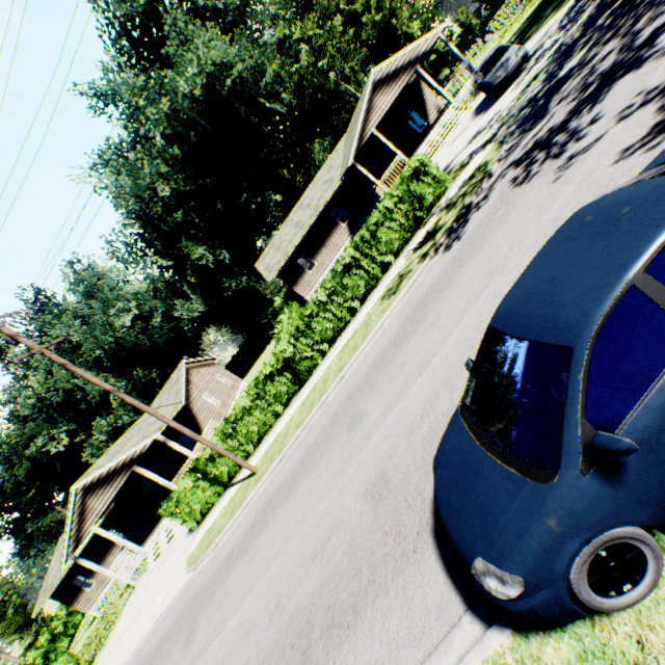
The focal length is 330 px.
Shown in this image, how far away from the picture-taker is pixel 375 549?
5383mm

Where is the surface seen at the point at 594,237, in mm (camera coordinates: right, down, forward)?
(2296, -832, 2910)

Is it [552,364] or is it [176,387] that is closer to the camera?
[552,364]

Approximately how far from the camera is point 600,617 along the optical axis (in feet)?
8.72

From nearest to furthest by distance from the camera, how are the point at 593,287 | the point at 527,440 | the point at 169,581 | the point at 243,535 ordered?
the point at 593,287
the point at 527,440
the point at 243,535
the point at 169,581

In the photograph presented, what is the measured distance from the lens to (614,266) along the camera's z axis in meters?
2.55

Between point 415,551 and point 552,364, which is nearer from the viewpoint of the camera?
point 552,364

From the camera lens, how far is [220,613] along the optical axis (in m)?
8.80

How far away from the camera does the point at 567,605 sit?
97.3 inches

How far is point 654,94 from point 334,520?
34.0ft

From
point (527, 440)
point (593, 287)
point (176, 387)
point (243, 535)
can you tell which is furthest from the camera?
point (176, 387)

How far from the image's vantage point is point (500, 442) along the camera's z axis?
3.13 metres

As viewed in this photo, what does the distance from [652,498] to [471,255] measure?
7411 millimetres

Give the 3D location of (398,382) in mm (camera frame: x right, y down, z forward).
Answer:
(1600, 1222, 8062)

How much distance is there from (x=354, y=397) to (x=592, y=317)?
7.72 meters

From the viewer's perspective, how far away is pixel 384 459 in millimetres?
6633

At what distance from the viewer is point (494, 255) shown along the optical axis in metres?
7.82

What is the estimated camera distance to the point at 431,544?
454cm

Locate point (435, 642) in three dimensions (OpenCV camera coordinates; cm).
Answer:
(116, 349, 374)

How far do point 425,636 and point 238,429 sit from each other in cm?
1310

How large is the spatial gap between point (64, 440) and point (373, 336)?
225 ft

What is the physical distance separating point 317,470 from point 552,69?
1621 cm

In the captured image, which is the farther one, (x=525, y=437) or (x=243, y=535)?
(x=243, y=535)
